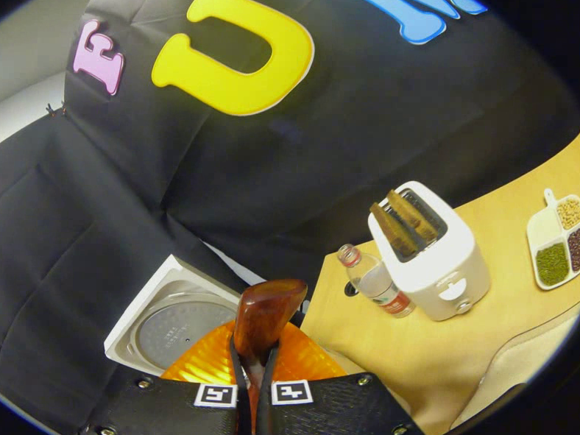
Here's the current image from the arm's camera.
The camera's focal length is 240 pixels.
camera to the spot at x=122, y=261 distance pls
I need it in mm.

834 mm

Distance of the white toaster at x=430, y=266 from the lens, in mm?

240 mm

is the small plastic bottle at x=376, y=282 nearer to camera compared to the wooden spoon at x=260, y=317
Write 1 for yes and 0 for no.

0

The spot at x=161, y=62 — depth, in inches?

14.7 in

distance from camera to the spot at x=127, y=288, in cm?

91.4 cm

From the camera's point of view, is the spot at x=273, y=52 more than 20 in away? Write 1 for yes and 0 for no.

0

